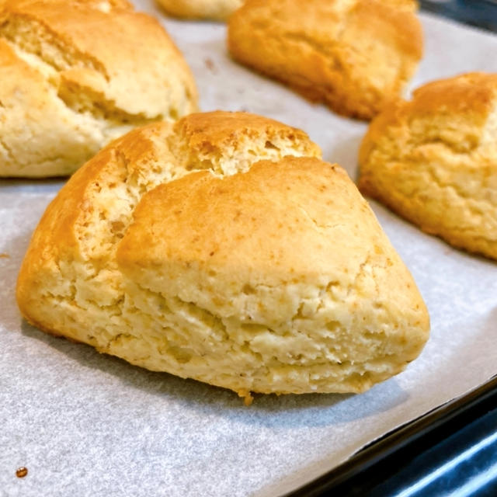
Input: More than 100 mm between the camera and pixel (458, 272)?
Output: yes
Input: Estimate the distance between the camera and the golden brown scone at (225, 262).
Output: 190 mm
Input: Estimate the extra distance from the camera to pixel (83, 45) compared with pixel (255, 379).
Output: 54 mm
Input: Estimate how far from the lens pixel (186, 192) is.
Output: 204 mm
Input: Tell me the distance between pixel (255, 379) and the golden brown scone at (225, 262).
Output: 29 mm
